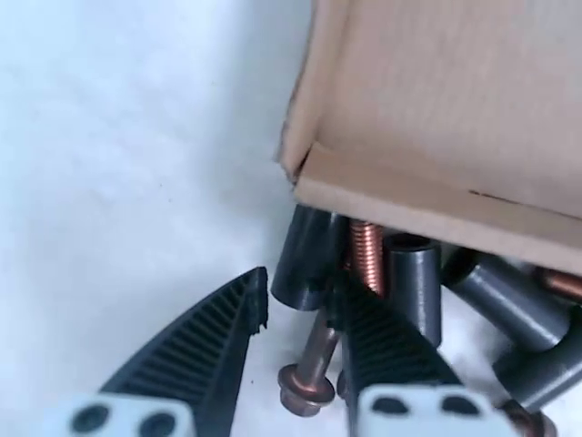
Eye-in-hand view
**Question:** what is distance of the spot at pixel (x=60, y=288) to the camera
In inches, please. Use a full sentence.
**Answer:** The depth of the spot at pixel (x=60, y=288) is 6.4 in.

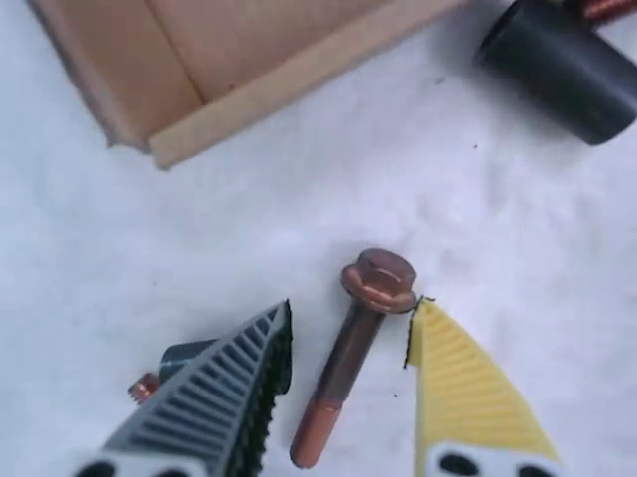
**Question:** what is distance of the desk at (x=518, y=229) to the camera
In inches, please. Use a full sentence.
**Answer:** The depth of the desk at (x=518, y=229) is 5.5 in.

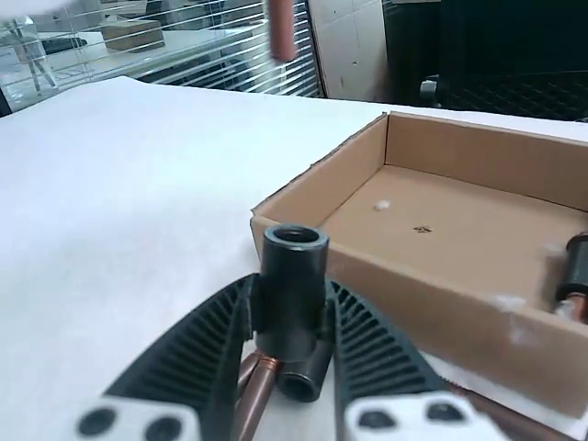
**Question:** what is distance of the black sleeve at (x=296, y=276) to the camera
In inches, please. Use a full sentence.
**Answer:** The depth of the black sleeve at (x=296, y=276) is 4.5 in.

